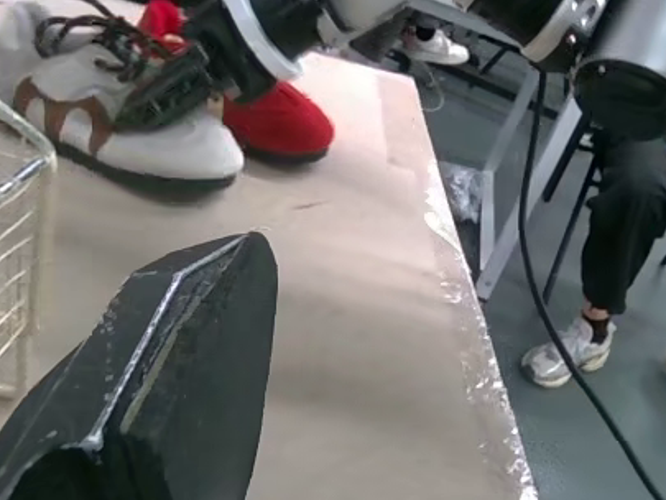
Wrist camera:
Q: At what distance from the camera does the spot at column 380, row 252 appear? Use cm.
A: Estimated at 40.2cm.
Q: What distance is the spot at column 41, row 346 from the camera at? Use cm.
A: It's about 27.1cm away.
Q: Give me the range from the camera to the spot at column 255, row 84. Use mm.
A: Roughly 378mm from the viewpoint.
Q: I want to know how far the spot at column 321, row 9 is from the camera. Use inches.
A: Roughly 14.0in.
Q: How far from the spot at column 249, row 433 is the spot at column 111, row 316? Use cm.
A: That's roughly 2.6cm.
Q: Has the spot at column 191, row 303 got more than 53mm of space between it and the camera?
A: yes
